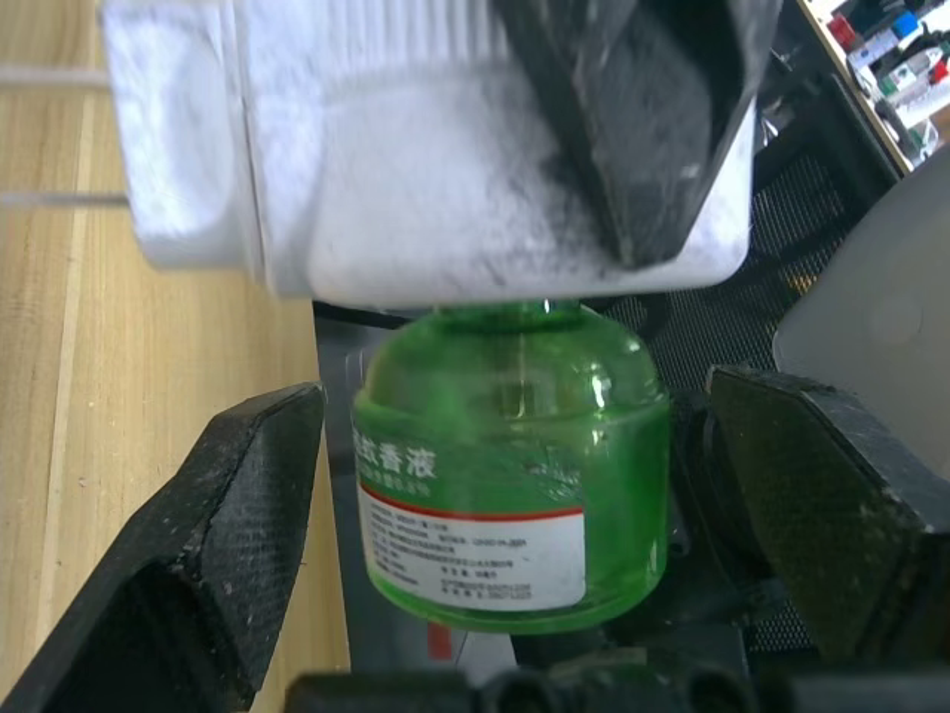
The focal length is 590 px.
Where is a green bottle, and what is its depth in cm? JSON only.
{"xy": [512, 424], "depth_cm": 7.1}
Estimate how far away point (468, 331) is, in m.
0.08
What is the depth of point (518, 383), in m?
0.07
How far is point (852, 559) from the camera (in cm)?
6.6
